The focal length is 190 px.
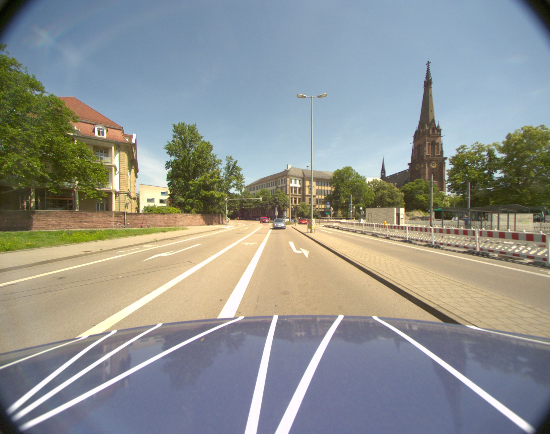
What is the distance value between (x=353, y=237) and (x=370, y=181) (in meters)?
67.8

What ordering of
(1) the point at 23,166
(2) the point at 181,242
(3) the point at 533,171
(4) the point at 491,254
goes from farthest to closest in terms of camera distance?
1. (3) the point at 533,171
2. (1) the point at 23,166
3. (2) the point at 181,242
4. (4) the point at 491,254

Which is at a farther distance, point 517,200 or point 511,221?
point 517,200

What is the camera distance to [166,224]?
3056cm

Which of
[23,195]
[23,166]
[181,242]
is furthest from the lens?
[23,195]

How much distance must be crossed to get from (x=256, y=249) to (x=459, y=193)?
61980mm

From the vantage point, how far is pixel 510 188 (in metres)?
45.7

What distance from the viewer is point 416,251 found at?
9.57m

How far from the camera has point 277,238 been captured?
51.2 ft

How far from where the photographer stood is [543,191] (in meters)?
36.4

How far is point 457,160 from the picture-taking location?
48221 millimetres

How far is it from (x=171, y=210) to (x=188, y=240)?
63.5 feet

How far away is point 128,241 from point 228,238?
6.92 m

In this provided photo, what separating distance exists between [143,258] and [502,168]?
210 feet

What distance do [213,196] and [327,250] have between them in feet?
107

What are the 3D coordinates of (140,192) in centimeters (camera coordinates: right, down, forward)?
(-5619, -1105, 7989)

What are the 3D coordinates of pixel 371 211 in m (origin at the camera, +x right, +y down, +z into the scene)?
(12.73, -1.01, 25.76)

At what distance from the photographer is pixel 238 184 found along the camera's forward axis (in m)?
41.5

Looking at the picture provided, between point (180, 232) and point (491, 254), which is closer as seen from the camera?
point (491, 254)

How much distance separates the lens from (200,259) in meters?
8.18

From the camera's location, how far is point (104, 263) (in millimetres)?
7836

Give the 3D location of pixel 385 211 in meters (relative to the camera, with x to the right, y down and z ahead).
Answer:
(13.76, -0.98, 24.22)

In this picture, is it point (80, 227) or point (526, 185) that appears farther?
point (526, 185)
